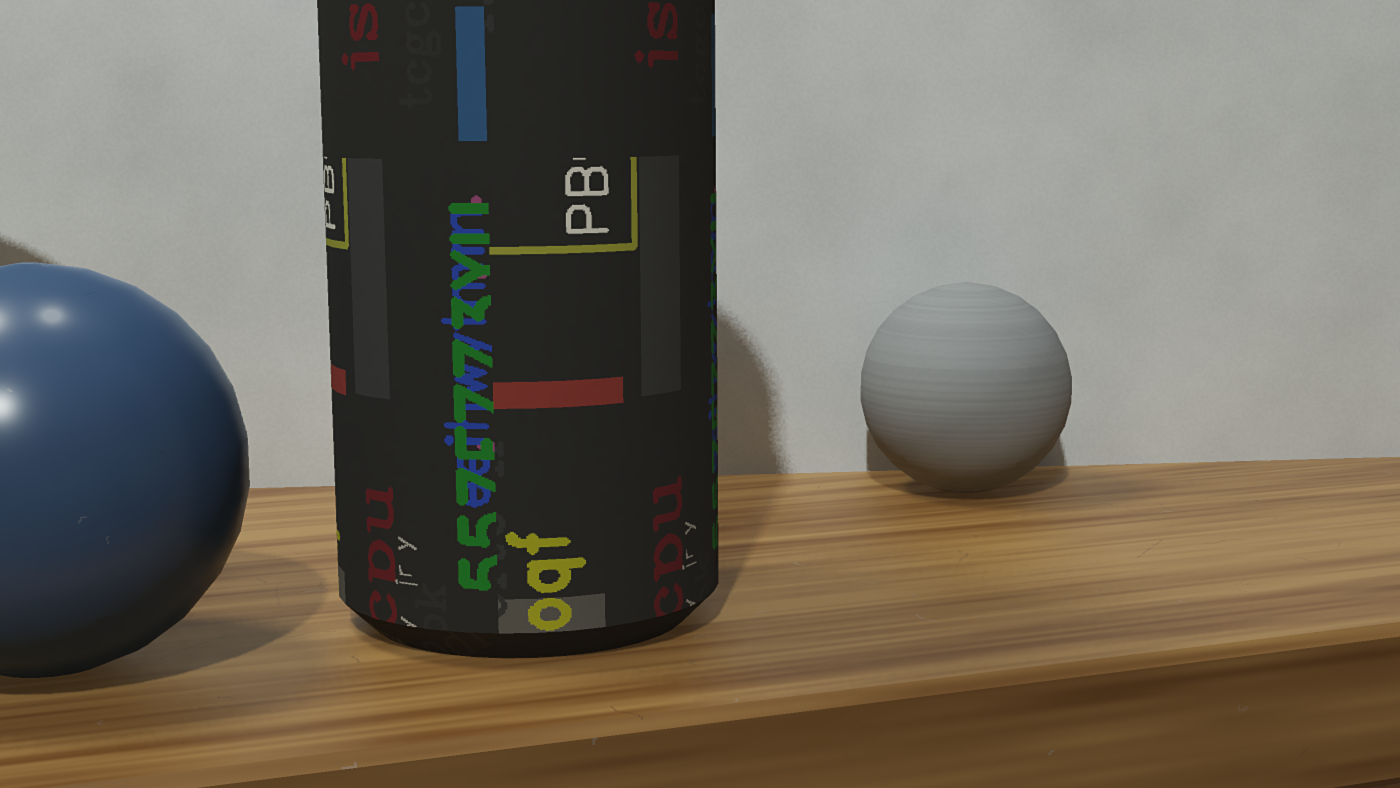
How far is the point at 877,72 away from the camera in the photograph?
46.1 centimetres

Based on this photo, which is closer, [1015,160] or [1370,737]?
[1370,737]

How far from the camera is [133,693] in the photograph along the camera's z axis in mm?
299

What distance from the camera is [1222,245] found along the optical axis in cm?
47.7

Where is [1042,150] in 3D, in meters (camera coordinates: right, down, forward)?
(0.085, -0.060, 0.469)

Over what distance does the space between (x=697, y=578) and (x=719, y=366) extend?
146 millimetres

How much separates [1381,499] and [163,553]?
0.924 feet

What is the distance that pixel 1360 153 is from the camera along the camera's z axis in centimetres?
47.7

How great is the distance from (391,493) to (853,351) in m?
0.184

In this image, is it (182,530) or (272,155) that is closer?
(182,530)

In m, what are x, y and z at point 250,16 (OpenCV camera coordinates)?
(-0.105, -0.088, 0.444)

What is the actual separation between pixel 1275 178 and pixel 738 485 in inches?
6.14

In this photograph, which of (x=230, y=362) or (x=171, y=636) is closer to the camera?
(x=171, y=636)

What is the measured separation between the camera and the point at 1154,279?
1.563ft

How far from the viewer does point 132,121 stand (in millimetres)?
445

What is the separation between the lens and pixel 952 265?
0.471m

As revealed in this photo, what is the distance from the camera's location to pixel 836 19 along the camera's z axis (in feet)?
1.504

